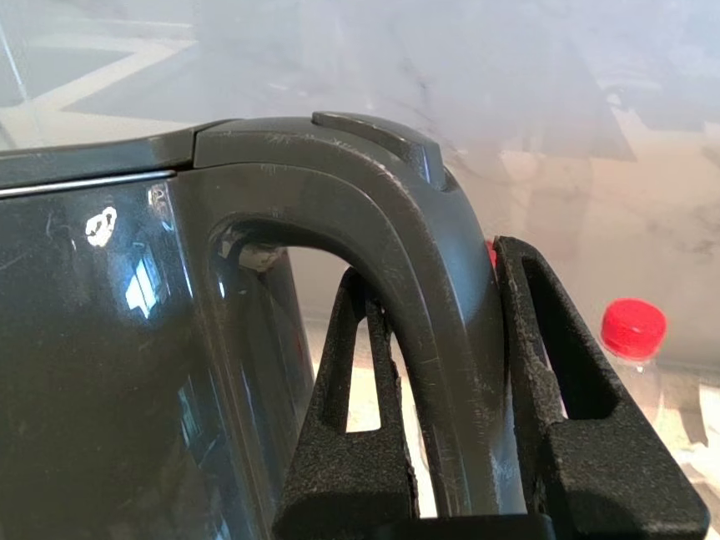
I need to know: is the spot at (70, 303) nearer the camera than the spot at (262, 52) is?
Yes.

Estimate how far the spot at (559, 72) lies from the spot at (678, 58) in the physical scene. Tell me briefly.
The estimated distance from the spot at (559, 72) to the spot at (678, 58) is 0.078 m.

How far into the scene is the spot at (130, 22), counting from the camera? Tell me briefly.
The estimated depth of the spot at (130, 22) from the camera is 0.413 m.

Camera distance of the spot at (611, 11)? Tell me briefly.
Seen from the camera, the spot at (611, 11) lies at a depth of 0.343 m.

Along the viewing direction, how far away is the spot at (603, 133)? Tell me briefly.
The distance between the lens and the spot at (603, 133) is 0.384 m.

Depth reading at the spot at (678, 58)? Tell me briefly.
Looking through the camera, the spot at (678, 58) is about 0.348 m away.

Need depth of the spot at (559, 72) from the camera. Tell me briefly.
Looking through the camera, the spot at (559, 72) is about 0.369 m away.

